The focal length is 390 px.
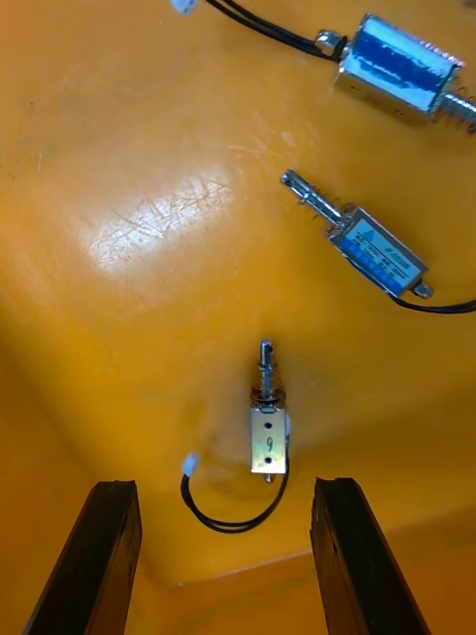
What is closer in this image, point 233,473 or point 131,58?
point 131,58

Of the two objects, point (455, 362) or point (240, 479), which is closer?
point (455, 362)

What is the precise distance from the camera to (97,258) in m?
0.149

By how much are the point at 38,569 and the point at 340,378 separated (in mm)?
135

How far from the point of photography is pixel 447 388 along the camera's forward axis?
14.6 centimetres

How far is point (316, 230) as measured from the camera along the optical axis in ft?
0.444

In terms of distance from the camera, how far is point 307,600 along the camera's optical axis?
0.161 meters

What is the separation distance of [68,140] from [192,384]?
0.102 meters

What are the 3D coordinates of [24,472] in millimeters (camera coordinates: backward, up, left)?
(-156, -66, 82)

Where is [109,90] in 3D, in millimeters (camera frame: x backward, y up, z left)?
(-131, 74, 40)

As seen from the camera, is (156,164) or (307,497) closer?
(156,164)

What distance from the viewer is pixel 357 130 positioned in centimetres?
12.5

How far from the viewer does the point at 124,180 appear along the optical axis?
139 mm

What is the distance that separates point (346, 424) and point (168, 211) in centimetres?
10.8

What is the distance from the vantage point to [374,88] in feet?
0.357

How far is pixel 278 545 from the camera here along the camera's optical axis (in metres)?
0.179

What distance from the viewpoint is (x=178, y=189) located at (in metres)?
0.137

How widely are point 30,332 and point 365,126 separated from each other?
149mm

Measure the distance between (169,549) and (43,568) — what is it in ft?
0.202

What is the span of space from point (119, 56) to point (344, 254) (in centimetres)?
9.8

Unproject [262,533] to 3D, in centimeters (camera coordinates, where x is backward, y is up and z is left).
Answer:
(-17.8, -10.4, -1.6)
